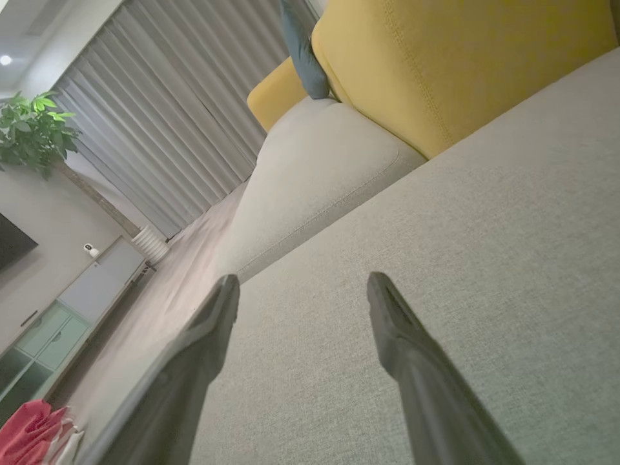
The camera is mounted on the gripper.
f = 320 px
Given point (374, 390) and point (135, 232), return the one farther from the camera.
Point (135, 232)
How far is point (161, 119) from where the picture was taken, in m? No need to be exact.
About 3.7 m
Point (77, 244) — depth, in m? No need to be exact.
About 3.0 m
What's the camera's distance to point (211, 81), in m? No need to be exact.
About 3.5 m
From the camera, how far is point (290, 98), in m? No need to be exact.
About 2.8 m
